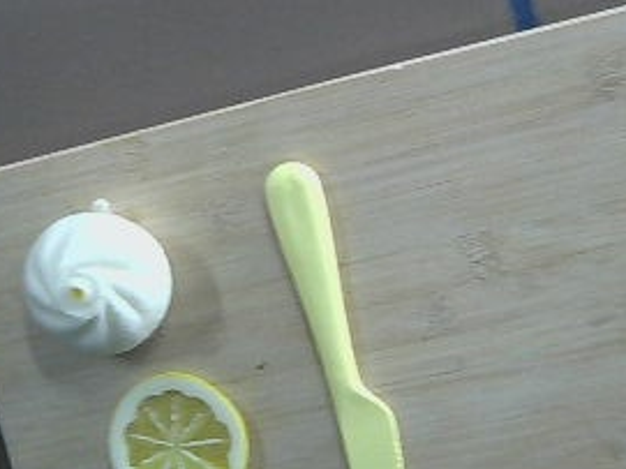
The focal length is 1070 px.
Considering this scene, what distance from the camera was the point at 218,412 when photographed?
44.7cm

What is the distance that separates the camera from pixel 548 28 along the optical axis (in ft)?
1.37

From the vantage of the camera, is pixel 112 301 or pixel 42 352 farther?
pixel 42 352

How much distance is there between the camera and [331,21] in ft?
1.46

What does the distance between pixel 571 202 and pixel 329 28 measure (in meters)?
0.12

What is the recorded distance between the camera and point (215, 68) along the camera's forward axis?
45.2 centimetres

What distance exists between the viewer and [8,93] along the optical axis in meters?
0.47

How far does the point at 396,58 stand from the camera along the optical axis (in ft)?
1.45

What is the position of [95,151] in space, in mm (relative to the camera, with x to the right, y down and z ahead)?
(-91, -35, 447)

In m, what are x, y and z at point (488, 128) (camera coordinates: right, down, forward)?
(0.069, -0.042, 0.424)

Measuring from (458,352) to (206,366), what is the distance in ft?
0.34

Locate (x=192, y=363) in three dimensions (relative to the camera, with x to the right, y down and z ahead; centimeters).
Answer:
(-5.0, 5.4, 45.0)

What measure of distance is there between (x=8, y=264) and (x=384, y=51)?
18.3cm

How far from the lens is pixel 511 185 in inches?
16.75

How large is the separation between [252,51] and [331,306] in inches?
4.39

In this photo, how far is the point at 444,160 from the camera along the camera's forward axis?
1.403ft

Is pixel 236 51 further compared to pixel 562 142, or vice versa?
pixel 236 51

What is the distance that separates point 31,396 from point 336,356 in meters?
0.13

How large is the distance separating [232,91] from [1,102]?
0.10 metres

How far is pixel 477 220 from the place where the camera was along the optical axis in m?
0.43
